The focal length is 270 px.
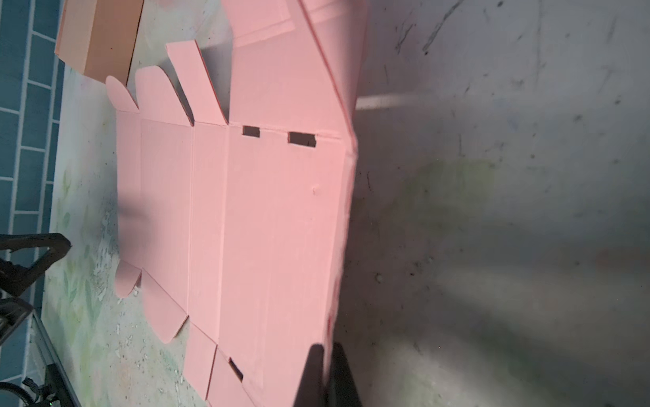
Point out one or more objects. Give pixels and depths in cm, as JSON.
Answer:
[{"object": "box", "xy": [265, 210], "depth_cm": 14.6}]

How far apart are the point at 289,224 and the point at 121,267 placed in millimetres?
278

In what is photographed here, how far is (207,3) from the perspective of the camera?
0.768 feet

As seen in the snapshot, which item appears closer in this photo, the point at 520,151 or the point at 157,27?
the point at 520,151

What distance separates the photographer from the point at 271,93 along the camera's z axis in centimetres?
13.9

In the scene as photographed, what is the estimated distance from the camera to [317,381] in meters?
0.075

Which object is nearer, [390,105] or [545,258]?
[545,258]

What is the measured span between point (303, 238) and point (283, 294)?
0.105 ft

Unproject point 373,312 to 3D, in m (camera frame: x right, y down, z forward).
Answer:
(0.024, 0.050, 0.131)

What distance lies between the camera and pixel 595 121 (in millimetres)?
90

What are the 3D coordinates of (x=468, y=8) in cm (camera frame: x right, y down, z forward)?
(6.1, -7.7, 11.4)

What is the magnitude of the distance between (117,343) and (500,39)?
1.413 feet

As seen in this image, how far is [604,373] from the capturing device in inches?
3.38

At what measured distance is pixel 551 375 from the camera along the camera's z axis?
0.305 ft

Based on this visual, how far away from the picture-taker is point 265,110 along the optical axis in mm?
143

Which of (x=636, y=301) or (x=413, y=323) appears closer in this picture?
(x=636, y=301)

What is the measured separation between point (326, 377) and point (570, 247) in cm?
9.1

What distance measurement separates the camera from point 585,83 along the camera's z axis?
0.092 m
